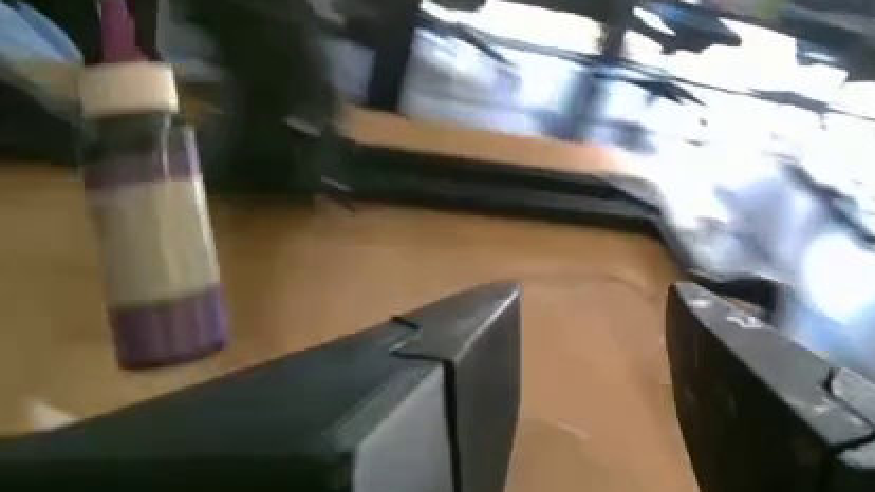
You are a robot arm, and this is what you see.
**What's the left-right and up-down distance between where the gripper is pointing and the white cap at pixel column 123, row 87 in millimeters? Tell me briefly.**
Move the gripper 141 millimeters to the left and 11 millimeters up.

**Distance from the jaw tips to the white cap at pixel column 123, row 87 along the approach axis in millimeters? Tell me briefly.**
115 millimeters or so.

